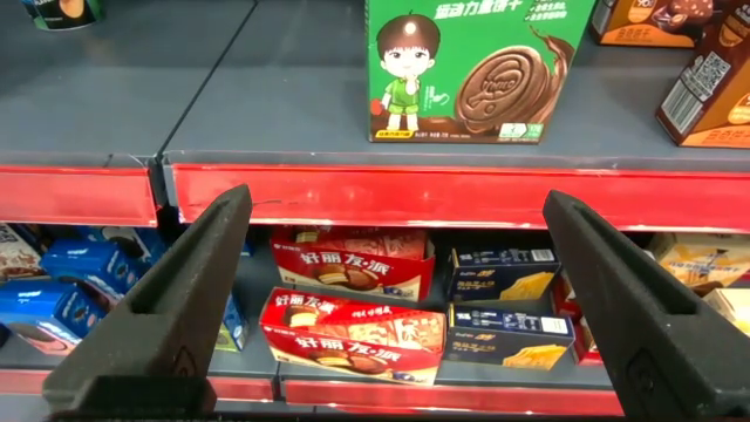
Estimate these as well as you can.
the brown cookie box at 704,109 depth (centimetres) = 21.8
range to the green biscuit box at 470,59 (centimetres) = 20.7
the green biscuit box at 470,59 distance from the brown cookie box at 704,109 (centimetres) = 14.1
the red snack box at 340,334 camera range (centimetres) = 47.7
